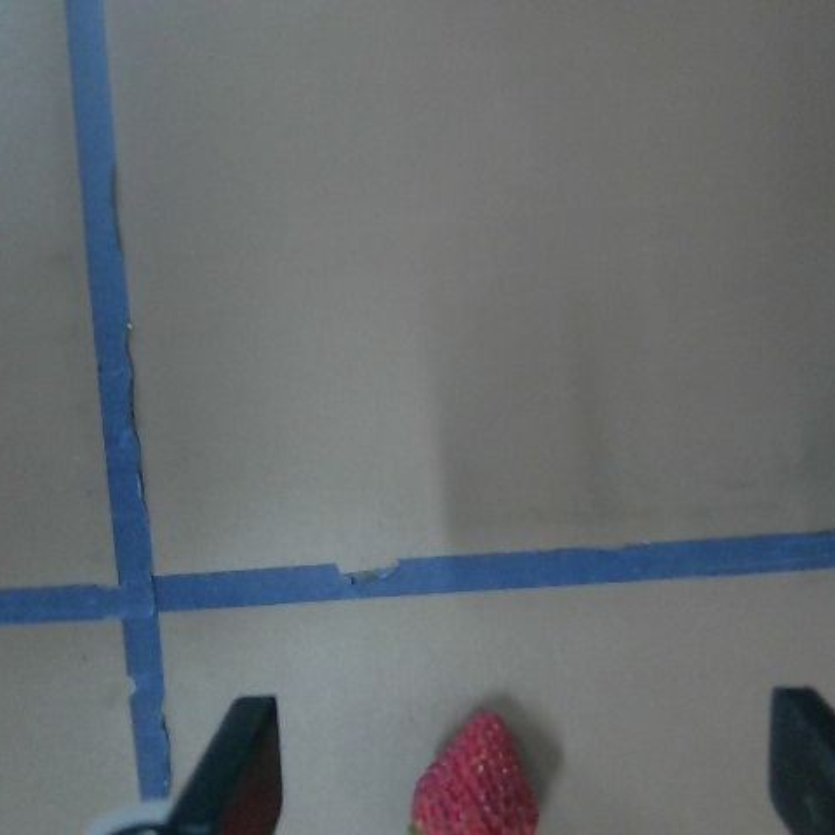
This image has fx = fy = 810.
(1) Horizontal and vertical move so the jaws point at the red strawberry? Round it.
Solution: 0.01 m left, 0.03 m down
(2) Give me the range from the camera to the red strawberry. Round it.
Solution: 0.19 m
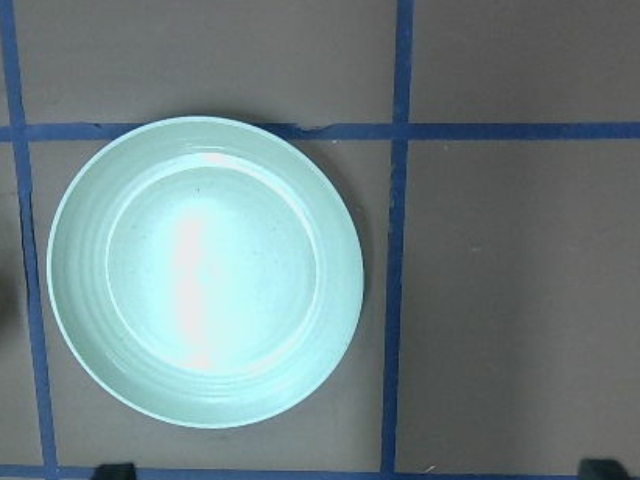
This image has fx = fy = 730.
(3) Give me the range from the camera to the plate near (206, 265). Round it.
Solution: 0.47 m
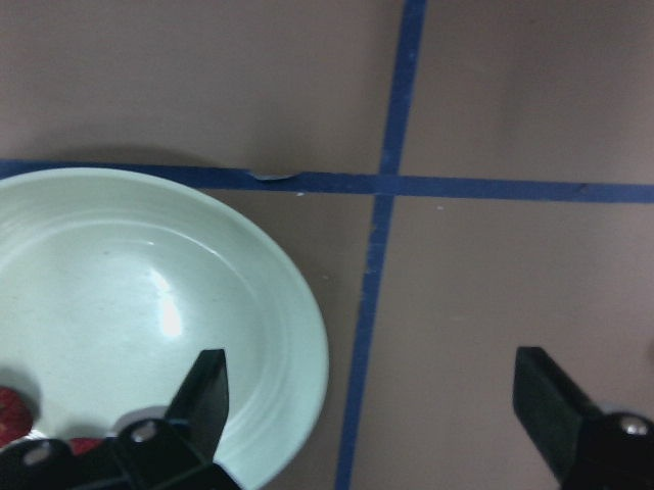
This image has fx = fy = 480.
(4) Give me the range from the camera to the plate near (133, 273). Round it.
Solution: 0.21 m
